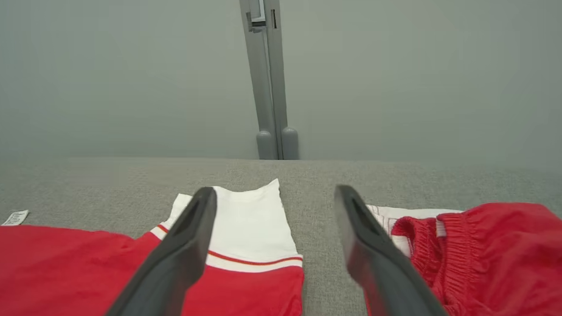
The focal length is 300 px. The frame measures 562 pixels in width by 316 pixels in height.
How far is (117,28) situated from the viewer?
1.837 feet

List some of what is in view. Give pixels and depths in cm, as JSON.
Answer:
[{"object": "shirt", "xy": [57, 281], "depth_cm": 24.0}, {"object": "vertical post", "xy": [264, 74], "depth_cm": 58.9}]

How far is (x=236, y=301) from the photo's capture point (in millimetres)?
224

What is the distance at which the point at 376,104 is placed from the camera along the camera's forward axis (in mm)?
604

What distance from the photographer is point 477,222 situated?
242mm

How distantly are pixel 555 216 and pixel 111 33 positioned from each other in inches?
27.50

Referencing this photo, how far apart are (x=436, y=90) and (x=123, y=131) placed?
0.68 m

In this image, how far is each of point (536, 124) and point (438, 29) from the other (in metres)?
0.27

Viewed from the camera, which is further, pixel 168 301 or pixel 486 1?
pixel 486 1

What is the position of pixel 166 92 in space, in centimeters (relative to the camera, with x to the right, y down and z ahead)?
(-24.3, -14.1, 63.4)

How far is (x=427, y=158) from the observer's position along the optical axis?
2.171 feet

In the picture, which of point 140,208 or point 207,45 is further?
point 207,45

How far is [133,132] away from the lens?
704mm

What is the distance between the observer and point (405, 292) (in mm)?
68

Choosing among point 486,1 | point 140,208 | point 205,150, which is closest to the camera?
point 140,208

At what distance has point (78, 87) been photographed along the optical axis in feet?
2.11

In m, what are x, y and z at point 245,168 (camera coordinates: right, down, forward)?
(-0.047, 0.014, 0.392)

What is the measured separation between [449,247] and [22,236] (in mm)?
398
